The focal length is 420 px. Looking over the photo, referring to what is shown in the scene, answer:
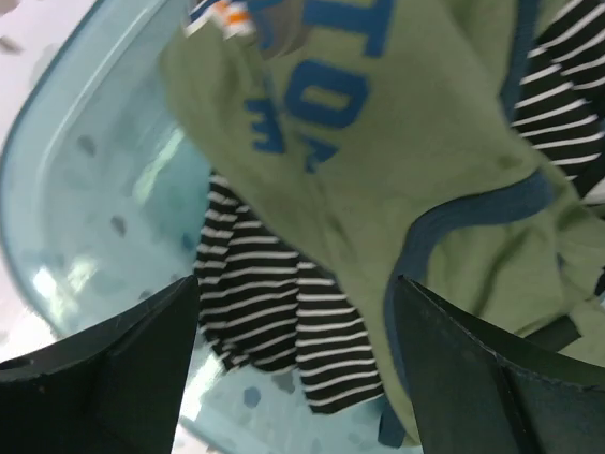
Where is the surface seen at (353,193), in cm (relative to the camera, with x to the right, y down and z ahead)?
(2.2, -1.4, 18.1)

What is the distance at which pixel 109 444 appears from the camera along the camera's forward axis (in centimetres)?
7.8

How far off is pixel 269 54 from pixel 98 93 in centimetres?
14.9

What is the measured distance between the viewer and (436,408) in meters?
0.103

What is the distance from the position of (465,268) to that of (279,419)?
0.167m

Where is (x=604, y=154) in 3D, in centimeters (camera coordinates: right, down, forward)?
(14.2, -3.4, 19.7)

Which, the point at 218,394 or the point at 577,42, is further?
the point at 218,394

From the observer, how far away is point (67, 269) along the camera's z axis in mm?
246

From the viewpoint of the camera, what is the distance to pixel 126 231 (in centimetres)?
24.8

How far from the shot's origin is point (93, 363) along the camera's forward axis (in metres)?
0.075

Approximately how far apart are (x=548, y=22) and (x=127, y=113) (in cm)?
20.9

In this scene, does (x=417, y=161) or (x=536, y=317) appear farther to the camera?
(x=536, y=317)

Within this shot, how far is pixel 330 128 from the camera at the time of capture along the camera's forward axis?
0.462ft

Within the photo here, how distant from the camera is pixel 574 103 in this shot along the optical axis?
0.185 metres

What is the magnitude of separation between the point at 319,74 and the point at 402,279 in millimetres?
71

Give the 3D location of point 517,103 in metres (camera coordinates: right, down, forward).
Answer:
(0.094, -0.054, 0.185)

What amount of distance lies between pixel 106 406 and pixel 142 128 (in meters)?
0.193

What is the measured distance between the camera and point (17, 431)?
0.177ft

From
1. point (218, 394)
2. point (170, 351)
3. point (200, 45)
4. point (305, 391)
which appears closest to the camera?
point (170, 351)

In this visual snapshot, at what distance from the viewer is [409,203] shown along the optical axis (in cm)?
17.8

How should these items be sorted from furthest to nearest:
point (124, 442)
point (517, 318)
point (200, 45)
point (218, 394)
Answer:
point (218, 394) → point (517, 318) → point (200, 45) → point (124, 442)

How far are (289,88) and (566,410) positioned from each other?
108 mm

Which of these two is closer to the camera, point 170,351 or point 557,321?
point 170,351
